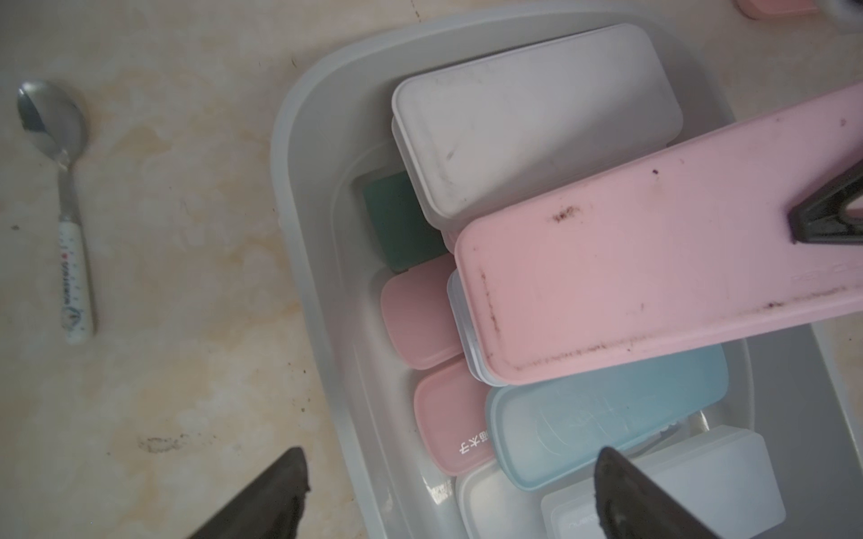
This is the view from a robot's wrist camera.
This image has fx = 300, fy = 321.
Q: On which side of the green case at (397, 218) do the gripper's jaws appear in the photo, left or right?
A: right
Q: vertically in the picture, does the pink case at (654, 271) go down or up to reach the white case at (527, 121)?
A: up
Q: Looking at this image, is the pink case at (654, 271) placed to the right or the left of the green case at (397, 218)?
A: right
